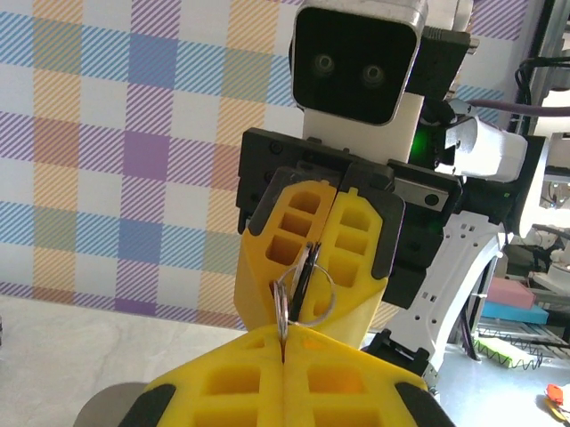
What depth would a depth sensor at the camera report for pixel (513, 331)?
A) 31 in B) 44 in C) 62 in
A)
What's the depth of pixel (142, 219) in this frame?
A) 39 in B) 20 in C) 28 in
C)
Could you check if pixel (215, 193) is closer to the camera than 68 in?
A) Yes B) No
A)
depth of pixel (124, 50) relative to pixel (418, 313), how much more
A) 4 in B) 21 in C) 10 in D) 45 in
C)
